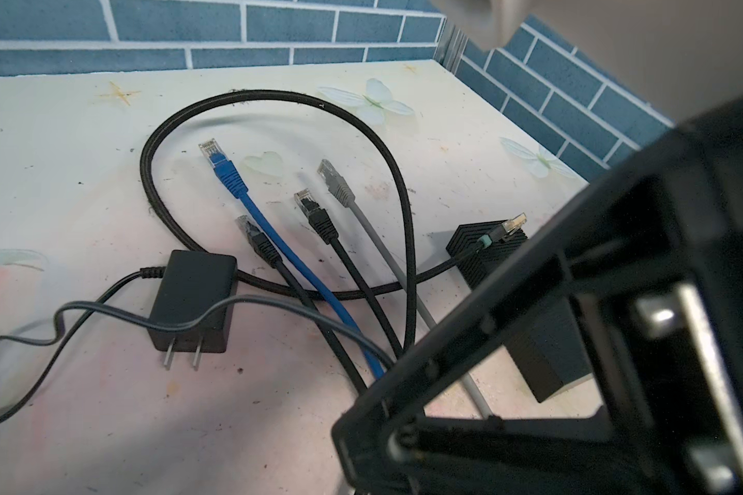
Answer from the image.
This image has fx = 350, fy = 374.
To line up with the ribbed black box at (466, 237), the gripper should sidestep right.
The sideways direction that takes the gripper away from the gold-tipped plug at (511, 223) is left.
